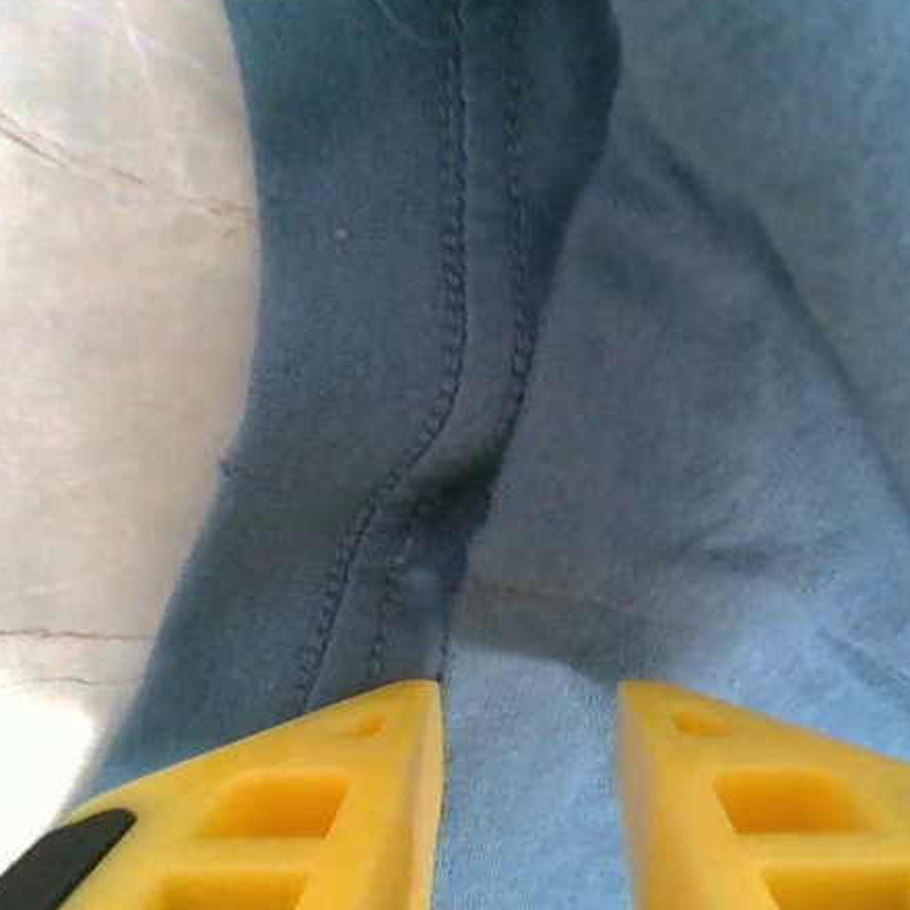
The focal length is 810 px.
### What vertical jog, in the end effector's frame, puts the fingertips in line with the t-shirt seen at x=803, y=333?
Up 3.7 cm.

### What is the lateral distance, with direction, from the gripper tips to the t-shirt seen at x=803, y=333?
Right 3.4 cm.

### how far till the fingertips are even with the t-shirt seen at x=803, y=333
2.8 cm.

